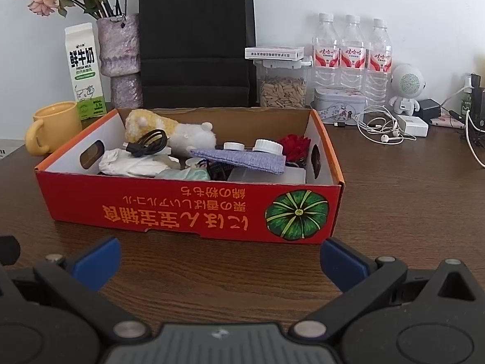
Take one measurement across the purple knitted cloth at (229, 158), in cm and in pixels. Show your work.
True size ≈ 10.2 cm
Endpoints: (189, 153), (285, 165)
Size in pixels = sqrt((285 - 189)^2 + (165 - 153)^2) = 97 px
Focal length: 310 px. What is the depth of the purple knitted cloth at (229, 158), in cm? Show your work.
Depth = focal length * true size / size in pixels = 310 * 10.2 / 97 = 32.6 cm
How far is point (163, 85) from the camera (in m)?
0.677
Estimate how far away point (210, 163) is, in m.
0.326
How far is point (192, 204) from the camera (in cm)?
28.4
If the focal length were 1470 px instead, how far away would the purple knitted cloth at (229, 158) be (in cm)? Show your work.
Depth = focal length * true size / size in pixels = 1470 * 10.2 / 97 = 154.6 cm
